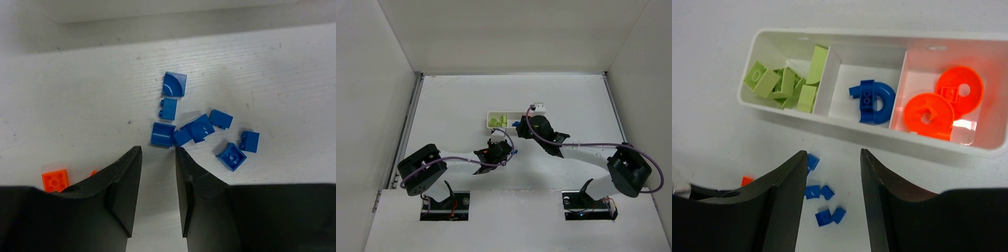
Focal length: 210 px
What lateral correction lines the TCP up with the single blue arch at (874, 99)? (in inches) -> Best guess: 1.7 inches to the right.
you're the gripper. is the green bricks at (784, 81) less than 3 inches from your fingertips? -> no
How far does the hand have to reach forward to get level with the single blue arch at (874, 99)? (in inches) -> Around 3.5 inches to go.
